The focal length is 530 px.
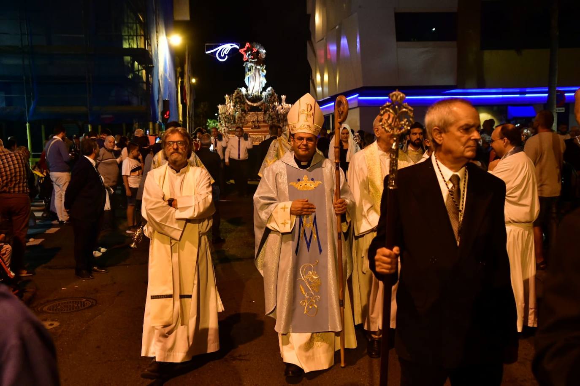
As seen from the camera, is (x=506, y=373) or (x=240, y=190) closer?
(x=506, y=373)

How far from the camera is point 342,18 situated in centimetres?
2933

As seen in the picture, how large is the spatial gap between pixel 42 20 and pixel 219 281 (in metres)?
20.0

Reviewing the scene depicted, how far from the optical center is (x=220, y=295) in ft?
24.0

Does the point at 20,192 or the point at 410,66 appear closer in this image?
the point at 20,192

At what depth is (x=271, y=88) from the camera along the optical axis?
37.8m

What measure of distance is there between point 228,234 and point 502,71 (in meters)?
20.9

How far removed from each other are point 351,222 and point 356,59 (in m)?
22.9

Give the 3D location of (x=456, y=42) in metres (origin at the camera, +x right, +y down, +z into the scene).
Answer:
(8.38, -7.58, 26.42)

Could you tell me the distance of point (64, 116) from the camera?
22703mm

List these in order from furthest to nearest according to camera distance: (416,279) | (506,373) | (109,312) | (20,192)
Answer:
(20,192)
(109,312)
(506,373)
(416,279)

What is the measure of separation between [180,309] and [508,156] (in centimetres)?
354

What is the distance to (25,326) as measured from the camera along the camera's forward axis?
137 cm

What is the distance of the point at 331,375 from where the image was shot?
4.80 metres

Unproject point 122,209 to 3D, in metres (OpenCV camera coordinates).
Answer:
(-4.96, 0.49, 15.60)

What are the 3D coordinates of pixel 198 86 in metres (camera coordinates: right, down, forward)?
(-12.06, -14.00, 69.12)

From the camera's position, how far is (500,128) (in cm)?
550

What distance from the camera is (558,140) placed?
7949 mm

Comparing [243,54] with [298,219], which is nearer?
[298,219]

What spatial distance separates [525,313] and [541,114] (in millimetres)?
3542

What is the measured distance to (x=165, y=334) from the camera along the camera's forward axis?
4.71m

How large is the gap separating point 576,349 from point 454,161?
5.25 ft

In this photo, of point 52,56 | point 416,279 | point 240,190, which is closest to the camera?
point 416,279
